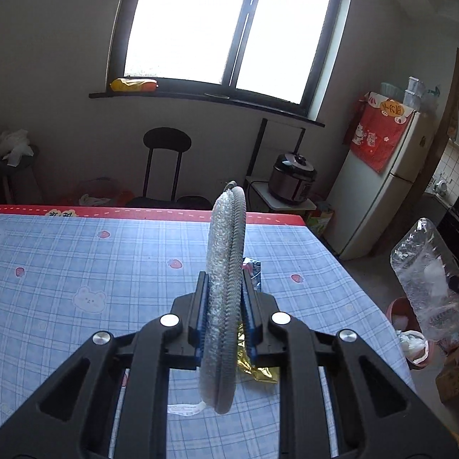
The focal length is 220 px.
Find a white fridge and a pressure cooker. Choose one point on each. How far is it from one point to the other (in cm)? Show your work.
White fridge: pixel (377, 188), depth ≈ 131.7 cm
Pressure cooker: pixel (293, 179), depth ≈ 123.6 cm
Difference in the image plane ≈ 71.7 cm
Depth difference = 131.7 - 123.6 = 8.1 cm
Distance = sqrt(difference in the image plane^2 + depth difference^2) = sqrt(71.7^2 + 8.1^2) = 72.2 cm
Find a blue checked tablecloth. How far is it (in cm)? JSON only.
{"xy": [79, 266], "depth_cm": 37.3}
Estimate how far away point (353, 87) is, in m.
1.27
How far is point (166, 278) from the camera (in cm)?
41.2
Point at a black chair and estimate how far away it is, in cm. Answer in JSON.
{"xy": [168, 140], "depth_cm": 102.5}
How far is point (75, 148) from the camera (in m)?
0.99
